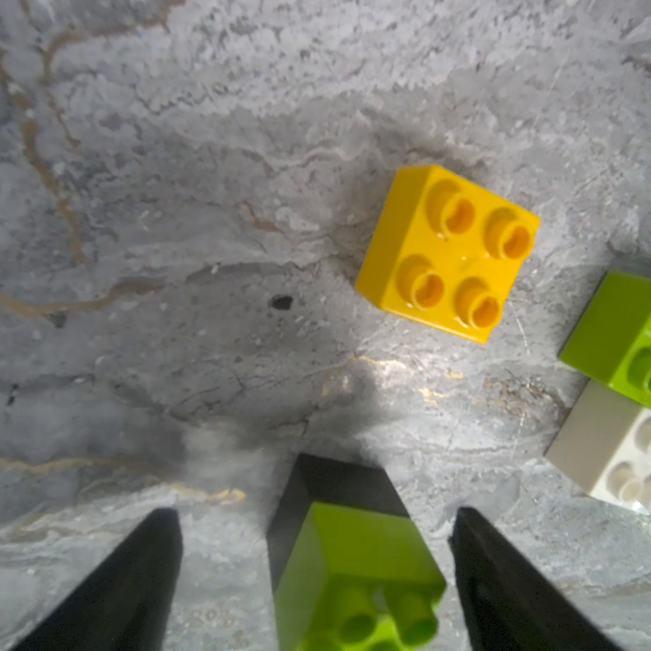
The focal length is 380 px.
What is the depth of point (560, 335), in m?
0.126
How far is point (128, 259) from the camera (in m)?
0.090
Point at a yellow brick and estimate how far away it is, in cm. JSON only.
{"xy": [447, 252], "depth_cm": 8.7}
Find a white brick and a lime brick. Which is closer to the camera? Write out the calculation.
White brick: pixel (619, 456), depth ≈ 11.9 cm
Lime brick: pixel (354, 587), depth ≈ 7.3 cm
Depths: 7.3 < 11.9
Answer: lime brick
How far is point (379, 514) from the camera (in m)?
0.093
